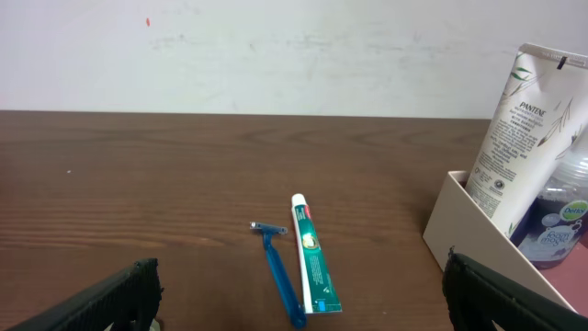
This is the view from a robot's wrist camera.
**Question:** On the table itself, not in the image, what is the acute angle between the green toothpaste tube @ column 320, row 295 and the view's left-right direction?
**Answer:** 81 deg

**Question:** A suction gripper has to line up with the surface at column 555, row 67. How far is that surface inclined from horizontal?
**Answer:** 81 deg

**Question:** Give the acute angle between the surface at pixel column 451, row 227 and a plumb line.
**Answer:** 2 deg

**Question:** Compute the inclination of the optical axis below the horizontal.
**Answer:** 33 deg

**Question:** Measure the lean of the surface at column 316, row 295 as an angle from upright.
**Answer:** 80 deg

